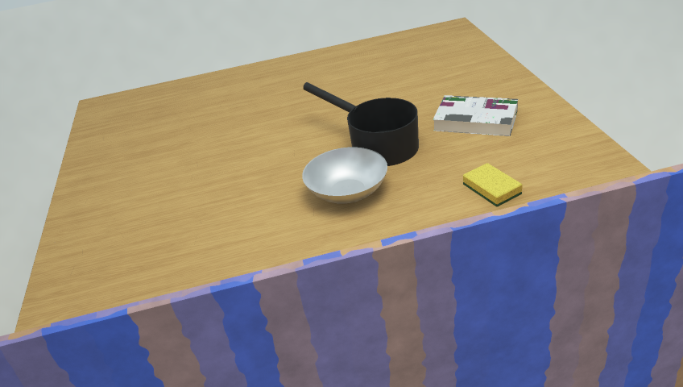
The sponge near (492,185) sits one hundred thirty-one centimetres from the camera.
The camera is separated from the spot at (349,86) by one hundred eighty-four centimetres.
The vector from the bowl near (345,174) to the spot at (349,86) has a length of forty-eight centimetres.
